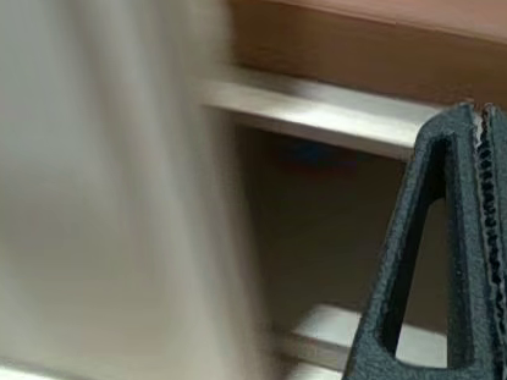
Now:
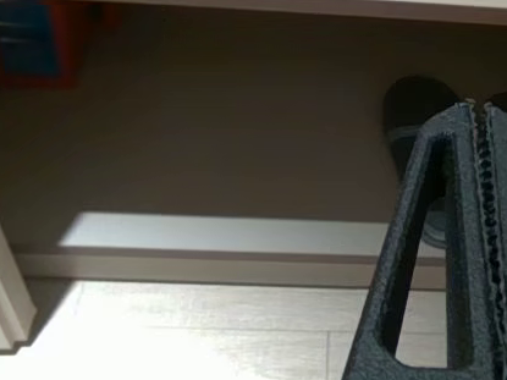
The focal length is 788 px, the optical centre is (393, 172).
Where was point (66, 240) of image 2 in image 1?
[312, 332]
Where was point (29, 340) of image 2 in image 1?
out of view
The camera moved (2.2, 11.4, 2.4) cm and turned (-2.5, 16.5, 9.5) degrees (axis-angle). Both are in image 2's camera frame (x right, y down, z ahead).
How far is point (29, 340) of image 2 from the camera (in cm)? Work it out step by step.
Same point in image 1: out of view, so can't triangulate
Estimated depth ≈ 86.8 cm
